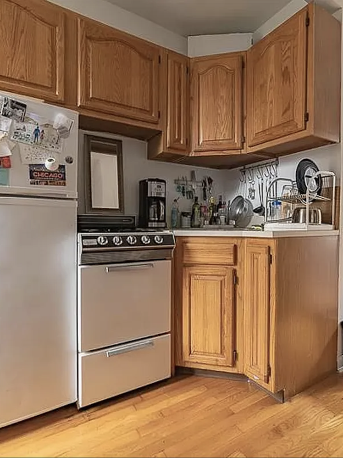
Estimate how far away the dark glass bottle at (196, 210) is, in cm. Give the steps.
Edges: (196, 196), (196, 227)
Actual span: about 26.6 cm
Span in pixels = 227 - 196 = 31 px
Focal length: about 310 px
Depth = focal length * actual span / span in pixels = 310 * 26.6 / 31 = 266.0 cm
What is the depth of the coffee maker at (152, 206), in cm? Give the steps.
Edges: (153, 178), (153, 228)
Actual span: about 38.7 cm
Span in pixels = 228 - 178 = 50 px
Depth = focal length * actual span / span in pixels = 310 * 38.7 / 50 = 239.9 cm
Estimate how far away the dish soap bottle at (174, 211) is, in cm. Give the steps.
Edges: (175, 198), (175, 229)
Actual span: about 25.4 cm
Span in pixels = 229 - 198 = 31 px
Depth = focal length * actual span / span in pixels = 310 * 25.4 / 31 = 254.0 cm
